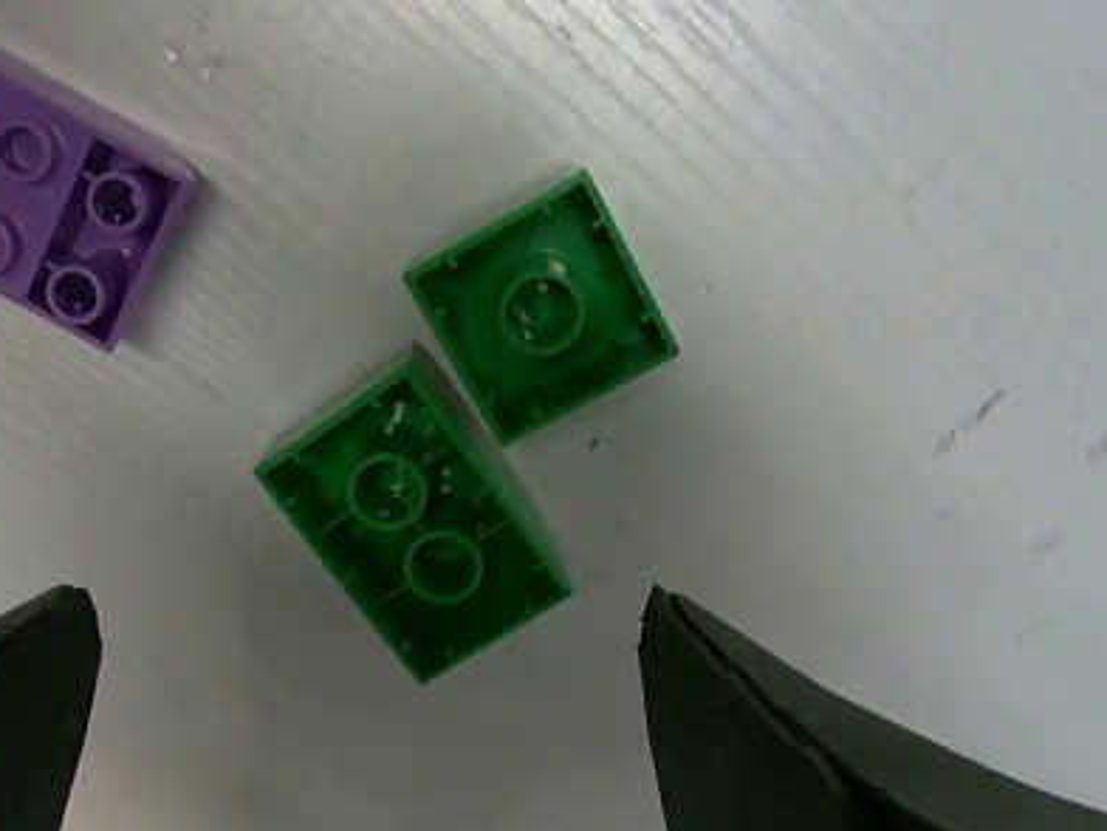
Q: Figure out the length of the green brick at 391,487. Report lengths in mm.
A: 49 mm
Q: 10 mm wide hole, the green brick at 391,487 pass or not
A: no
Q: Let me know the depth of the green brick at 391,487. Report lengths in mm.
A: 183 mm
